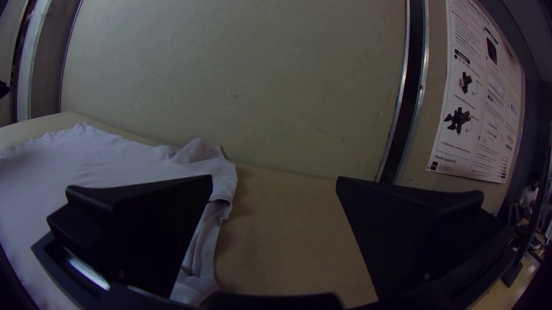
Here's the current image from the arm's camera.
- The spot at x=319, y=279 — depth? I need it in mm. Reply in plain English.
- The spot at x=319, y=279 sits 201mm from the camera.
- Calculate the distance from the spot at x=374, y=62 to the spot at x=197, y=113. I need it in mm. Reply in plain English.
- The vector from the spot at x=374, y=62 to the spot at x=197, y=113 has a length of 563mm.
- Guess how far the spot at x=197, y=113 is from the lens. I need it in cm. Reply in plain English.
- The range from the camera to the spot at x=197, y=113 is 56.3cm.
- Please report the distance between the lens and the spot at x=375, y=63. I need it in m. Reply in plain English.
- The z-distance from the camera to the spot at x=375, y=63 is 0.532m.
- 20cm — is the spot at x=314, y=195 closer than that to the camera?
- No.
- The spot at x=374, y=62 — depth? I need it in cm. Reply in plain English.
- The spot at x=374, y=62 lies at roughly 53.2cm from the camera.
